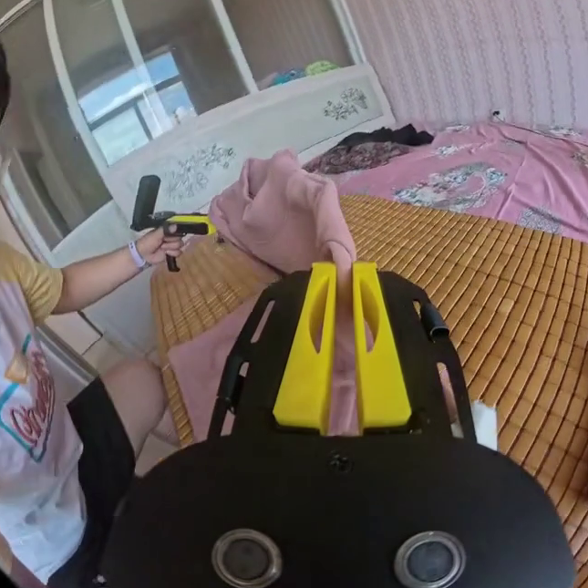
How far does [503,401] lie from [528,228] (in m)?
0.41

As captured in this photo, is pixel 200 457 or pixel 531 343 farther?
pixel 531 343

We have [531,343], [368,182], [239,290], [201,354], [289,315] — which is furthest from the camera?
[368,182]

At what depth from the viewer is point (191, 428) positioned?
16.72 inches

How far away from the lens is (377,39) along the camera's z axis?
3.701 feet

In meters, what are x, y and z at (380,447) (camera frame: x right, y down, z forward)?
(0.017, 0.034, 0.049)

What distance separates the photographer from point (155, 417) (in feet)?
1.75

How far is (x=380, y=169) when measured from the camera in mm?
966

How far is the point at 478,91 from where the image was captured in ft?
3.02

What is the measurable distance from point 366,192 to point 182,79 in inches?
48.25

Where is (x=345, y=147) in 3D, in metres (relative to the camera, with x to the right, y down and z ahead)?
(0.258, -0.799, 1.233)

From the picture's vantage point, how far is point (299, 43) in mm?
1240

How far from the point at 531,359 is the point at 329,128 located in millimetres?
1588

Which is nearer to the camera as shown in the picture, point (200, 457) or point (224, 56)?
point (200, 457)

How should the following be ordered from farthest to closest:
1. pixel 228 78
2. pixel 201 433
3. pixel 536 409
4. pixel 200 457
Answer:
pixel 228 78 > pixel 201 433 > pixel 536 409 > pixel 200 457

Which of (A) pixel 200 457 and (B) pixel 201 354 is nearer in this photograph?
(A) pixel 200 457

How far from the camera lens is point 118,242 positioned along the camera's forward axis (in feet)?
4.01

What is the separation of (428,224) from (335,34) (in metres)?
1.83

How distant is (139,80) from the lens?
94.2 cm

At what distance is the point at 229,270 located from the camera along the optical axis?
0.81 meters

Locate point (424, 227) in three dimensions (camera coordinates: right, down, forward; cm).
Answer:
(32.6, -16.4, 57.3)

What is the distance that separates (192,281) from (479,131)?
4.932ft

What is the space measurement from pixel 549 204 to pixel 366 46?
1.75 metres
